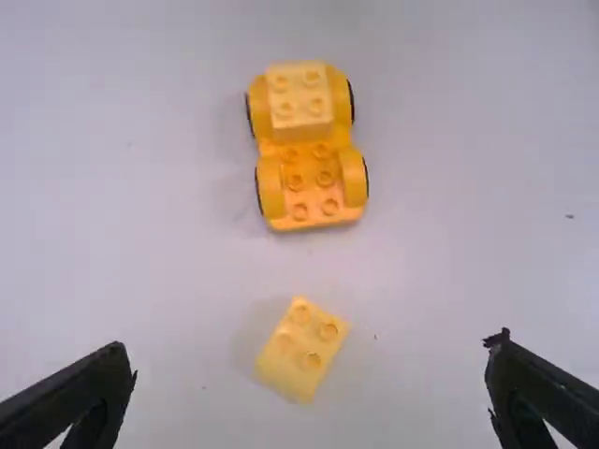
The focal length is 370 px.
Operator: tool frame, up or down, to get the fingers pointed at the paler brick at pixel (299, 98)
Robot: Up.
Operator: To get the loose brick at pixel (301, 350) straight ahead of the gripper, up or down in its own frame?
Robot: Down.
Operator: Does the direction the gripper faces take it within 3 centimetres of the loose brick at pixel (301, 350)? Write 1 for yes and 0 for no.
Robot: 0
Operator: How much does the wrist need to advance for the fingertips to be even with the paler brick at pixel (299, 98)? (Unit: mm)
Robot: 132 millimetres.
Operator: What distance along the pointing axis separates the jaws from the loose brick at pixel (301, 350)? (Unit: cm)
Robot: 6.5 centimetres.
